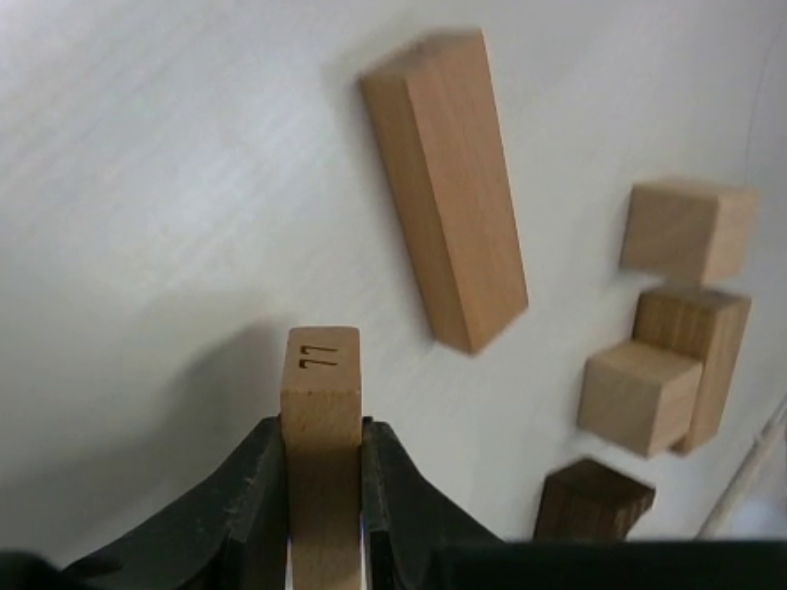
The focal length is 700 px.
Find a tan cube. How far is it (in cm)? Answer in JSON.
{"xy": [690, 224], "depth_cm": 22.2}
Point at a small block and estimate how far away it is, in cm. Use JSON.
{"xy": [319, 419], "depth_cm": 12.5}
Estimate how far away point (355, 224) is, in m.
0.158
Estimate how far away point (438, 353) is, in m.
0.192
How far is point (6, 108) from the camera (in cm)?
10.4
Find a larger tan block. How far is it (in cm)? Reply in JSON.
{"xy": [429, 98], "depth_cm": 14.3}
